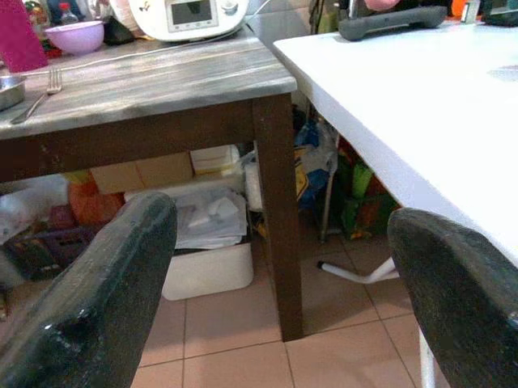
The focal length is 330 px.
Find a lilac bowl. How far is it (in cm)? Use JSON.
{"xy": [78, 38], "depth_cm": 81.5}
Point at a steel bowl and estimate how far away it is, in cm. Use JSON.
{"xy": [13, 97], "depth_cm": 49.4}
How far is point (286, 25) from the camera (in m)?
1.072
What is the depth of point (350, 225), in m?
1.077
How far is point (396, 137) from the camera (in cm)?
29.4
